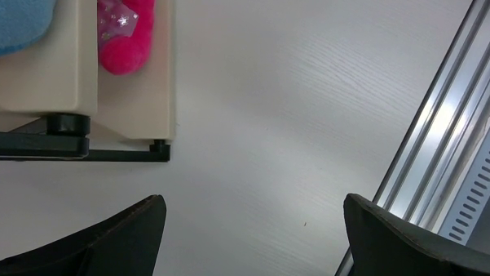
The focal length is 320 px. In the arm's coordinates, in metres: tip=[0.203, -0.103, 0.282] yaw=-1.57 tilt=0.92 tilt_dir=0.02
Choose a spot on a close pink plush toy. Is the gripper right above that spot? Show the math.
Close pink plush toy: pixel (126, 10)
Spot straight below the gripper: (263, 187)
Gap right in the image ~ -0.142 m
Gap up in the image ~ 0.190 m
Image right, in the arm's axes = (cos(yaw), sin(yaw)) = (cos(-1.57), sin(-1.57)) = (0.001, -1.000)
Image up, in the arm's axes = (-sin(yaw), cos(yaw)) = (1.000, 0.001)
Move = gap right * image right + gap up * image up = -0.142 * (0.001, -1.000) + 0.190 * (1.000, 0.001) = (0.190, 0.142) m
New position = tip + move = (0.203, -0.103) + (0.190, 0.142) = (0.393, 0.039) m
Length of the move = sqrt(0.190**2 + 0.142**2) = 0.237 m
Lined up (within 0.02 m)? 0.237 >= 0.02, so no
